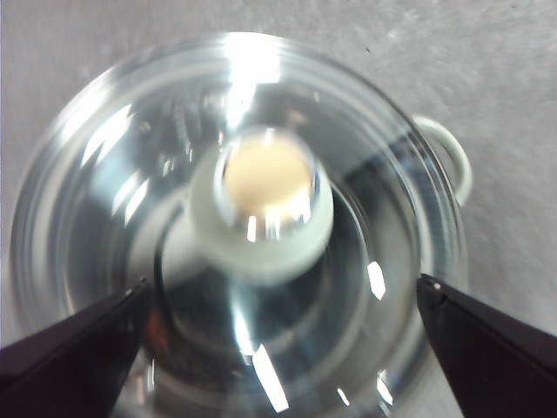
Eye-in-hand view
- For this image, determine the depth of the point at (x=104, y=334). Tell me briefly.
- Depth: 4.0 inches.
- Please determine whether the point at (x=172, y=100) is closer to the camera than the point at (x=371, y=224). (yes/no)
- yes
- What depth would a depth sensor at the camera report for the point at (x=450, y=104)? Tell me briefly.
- About 17.7 inches from the camera.
